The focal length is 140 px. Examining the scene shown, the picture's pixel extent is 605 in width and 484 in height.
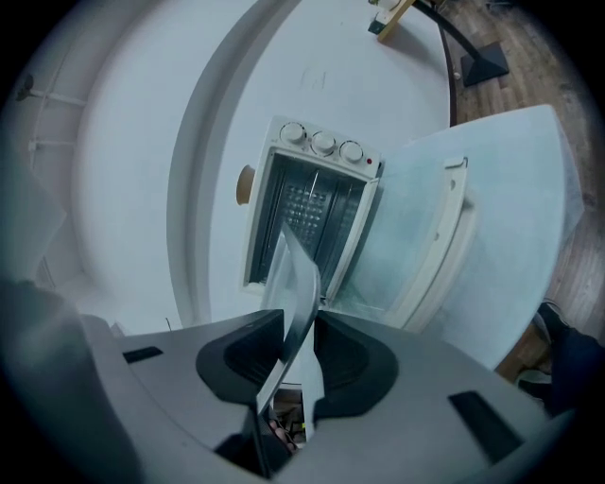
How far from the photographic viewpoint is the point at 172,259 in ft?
2.044

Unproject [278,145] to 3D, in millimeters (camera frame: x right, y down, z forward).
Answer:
(-44, -182, 243)

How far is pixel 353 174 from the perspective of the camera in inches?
10.50

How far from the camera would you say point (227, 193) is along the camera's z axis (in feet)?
1.946

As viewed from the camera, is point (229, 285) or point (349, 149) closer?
point (349, 149)

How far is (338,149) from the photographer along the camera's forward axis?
247 millimetres

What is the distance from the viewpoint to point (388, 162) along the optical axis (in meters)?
0.270

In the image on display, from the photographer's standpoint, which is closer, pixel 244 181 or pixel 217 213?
pixel 244 181

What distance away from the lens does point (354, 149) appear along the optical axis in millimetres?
234

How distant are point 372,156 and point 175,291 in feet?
3.741

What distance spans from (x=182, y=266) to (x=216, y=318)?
0.427m

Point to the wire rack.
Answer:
[306, 211]

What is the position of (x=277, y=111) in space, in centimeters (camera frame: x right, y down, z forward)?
(-10.3, -55.8, 49.0)

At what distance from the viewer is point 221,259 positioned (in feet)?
2.283

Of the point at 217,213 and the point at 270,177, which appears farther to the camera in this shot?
the point at 217,213

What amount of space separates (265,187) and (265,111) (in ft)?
1.662

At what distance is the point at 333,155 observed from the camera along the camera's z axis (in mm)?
251
